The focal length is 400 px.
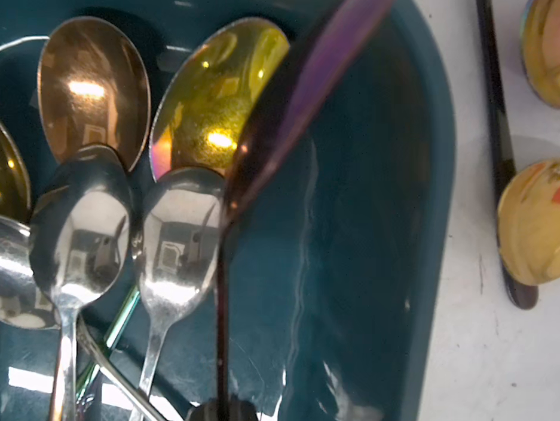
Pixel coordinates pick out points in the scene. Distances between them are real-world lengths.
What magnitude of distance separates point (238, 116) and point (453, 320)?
11.3cm

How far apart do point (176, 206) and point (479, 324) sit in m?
0.125

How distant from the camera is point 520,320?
172 mm

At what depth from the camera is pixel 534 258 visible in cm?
14.3

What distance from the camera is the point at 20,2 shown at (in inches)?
4.45

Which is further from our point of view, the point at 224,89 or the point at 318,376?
the point at 318,376

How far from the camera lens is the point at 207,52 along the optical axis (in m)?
0.120

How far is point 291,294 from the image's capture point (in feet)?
0.511

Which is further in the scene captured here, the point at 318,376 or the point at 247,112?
the point at 318,376

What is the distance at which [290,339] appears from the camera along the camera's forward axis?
6.21 inches

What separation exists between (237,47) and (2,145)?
0.083m

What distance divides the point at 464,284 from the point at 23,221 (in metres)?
0.164

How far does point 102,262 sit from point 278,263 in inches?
2.50

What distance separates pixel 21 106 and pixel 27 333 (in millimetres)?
81

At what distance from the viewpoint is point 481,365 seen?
17.3 cm

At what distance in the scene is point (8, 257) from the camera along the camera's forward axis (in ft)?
0.402

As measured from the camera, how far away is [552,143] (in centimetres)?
16.3

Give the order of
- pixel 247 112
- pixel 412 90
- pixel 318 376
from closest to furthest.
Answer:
pixel 412 90 < pixel 247 112 < pixel 318 376

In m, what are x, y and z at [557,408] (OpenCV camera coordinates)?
(0.107, 0.072, 0.179)

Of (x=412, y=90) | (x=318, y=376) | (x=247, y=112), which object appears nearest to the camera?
(x=412, y=90)

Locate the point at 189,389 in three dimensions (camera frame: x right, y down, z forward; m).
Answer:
(-0.037, 0.065, 0.156)

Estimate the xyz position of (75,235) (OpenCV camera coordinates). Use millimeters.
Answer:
(-67, 7, 123)

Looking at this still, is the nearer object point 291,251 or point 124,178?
point 124,178
